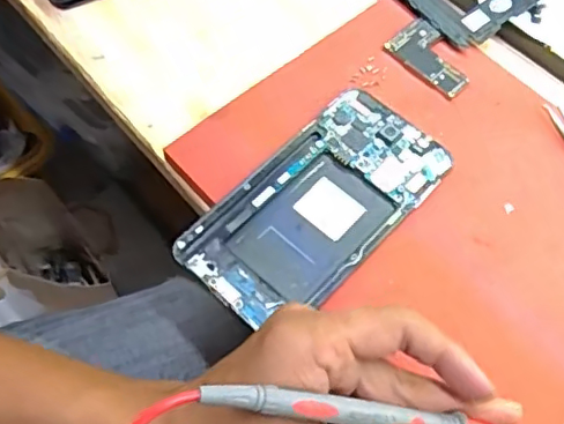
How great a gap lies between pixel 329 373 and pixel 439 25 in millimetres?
261

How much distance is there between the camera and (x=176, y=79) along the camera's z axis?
1.328ft

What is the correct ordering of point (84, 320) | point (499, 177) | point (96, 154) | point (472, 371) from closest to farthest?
point (472, 371)
point (499, 177)
point (84, 320)
point (96, 154)

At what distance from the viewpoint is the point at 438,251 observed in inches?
13.52

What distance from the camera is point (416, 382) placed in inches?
10.57

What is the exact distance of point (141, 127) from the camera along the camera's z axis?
396 millimetres

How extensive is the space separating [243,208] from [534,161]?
0.552 feet

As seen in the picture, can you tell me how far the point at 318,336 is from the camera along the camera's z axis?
24.8 centimetres

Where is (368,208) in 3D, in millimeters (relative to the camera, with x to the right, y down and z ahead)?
(47, -2, 356)

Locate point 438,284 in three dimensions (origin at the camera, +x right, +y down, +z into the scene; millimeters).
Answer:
(80, 37, 334)

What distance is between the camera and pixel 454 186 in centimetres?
36.2

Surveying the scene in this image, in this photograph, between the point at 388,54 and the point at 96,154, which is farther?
the point at 96,154

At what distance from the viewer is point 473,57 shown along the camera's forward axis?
1.344 feet

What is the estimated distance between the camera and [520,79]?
1.339 feet

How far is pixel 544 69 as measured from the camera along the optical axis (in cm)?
40.7

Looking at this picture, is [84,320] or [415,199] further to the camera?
[84,320]

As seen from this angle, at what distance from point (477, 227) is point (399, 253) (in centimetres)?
4.7

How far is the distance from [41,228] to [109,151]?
0.481 feet

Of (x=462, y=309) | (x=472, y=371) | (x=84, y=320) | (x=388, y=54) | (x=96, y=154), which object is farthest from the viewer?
(x=96, y=154)

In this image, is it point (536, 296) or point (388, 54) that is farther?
point (388, 54)

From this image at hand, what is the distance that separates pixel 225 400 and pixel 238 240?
125mm

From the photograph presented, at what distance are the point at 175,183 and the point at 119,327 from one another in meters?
0.128

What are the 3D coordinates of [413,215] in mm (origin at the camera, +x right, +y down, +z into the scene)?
(71, 2, 352)
